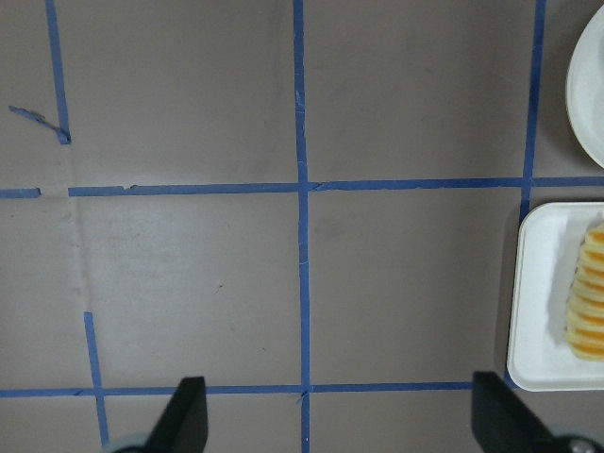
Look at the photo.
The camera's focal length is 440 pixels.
Prompt: Distance of the spot at pixel (151,337) from the lens in centimetres?
Response: approximately 50 cm

Prompt: Distance of the spot at pixel (541,293) from the lens in centimetres?
Response: approximately 49 cm

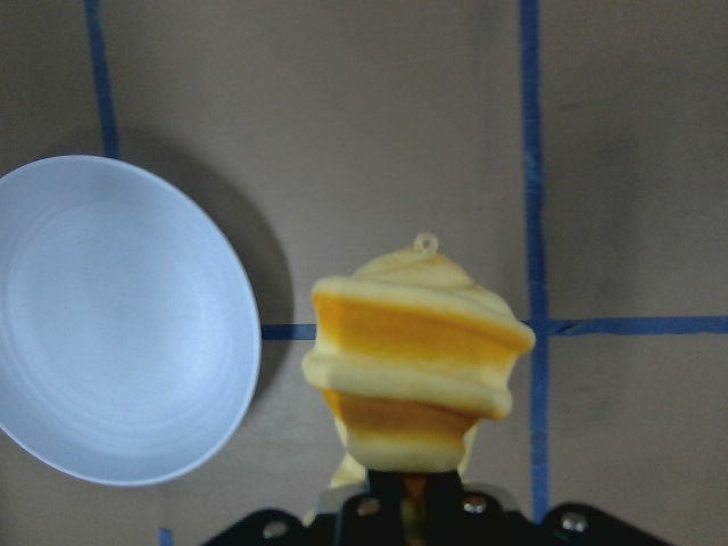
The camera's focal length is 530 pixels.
Prompt: Distance of the spot at pixel (317,402) from the lens in centimetres?
Response: approximately 33 cm

Prompt: Distance of the spot at pixel (61,519) from the lens in centimetres?
Response: approximately 37 cm

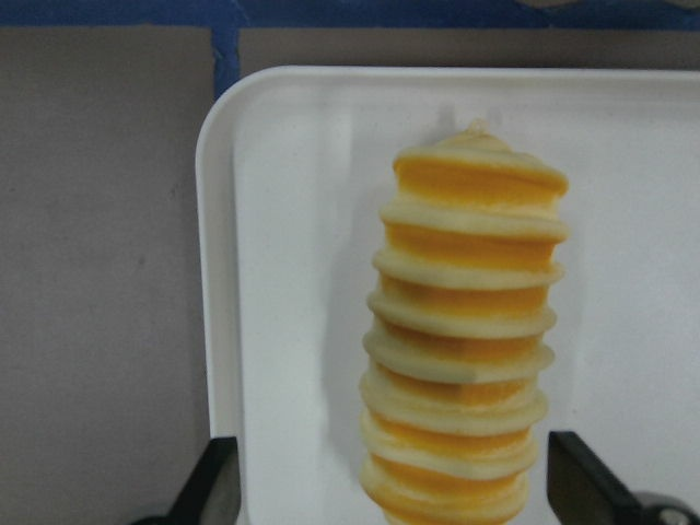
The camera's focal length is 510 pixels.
Prompt: Distance of the spot at pixel (330,491) from the lens in centimetres?
Response: approximately 22 cm

Prompt: Distance of the spot at pixel (190,263) from the lens in centimetres?
Response: approximately 20 cm

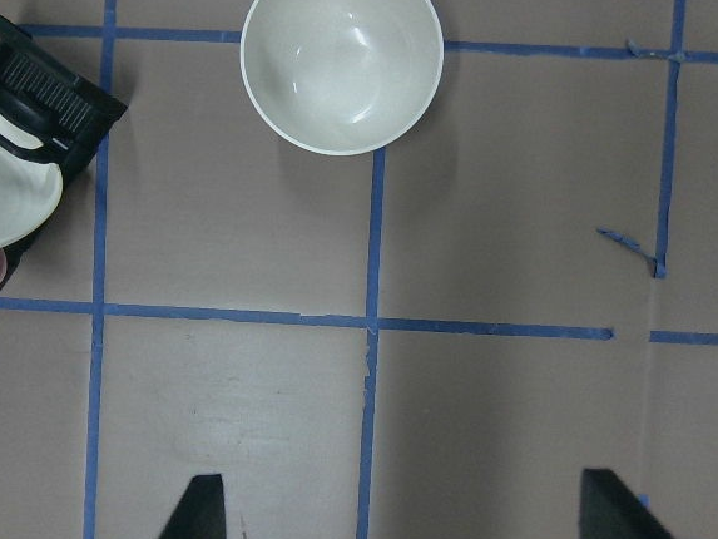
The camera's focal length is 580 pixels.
Prompt: Distance of the spot at pixel (127,218) from the lens in centimetres?
Response: approximately 50 cm

Prompt: Distance of the spot at pixel (337,362) from the lens in centimetres?
Response: approximately 50 cm

